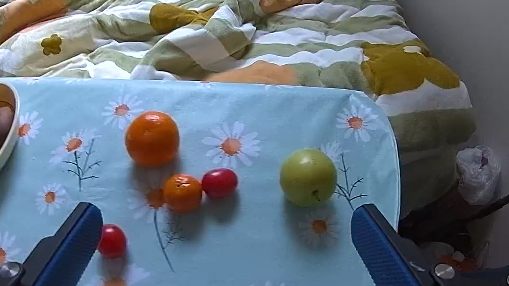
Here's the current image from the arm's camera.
The white bowl @ [6, 93] is fixed in place; which horizontal direction should the small orange fruit @ [151, 139] be shifted to reach it? Answer: left
For a robot that picked up the white bag @ [477, 163], which way would it carry it to reach the green apple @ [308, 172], left or right in the frame? Answer: left
hey, quick one: if someone slid the white bag @ [477, 163] over to the small orange fruit @ [151, 139], would it be getting closer to the camera or farther from it? Answer: closer
Considering only the image's vertical axis, to reach the small orange fruit @ [151, 139], which way does the white bowl @ [6, 93] need to move? Answer: down
The green apple is fixed in place. Closer to the camera or farther from it: which way does the white bag @ [477, 163] have to go to reach it? Answer: closer
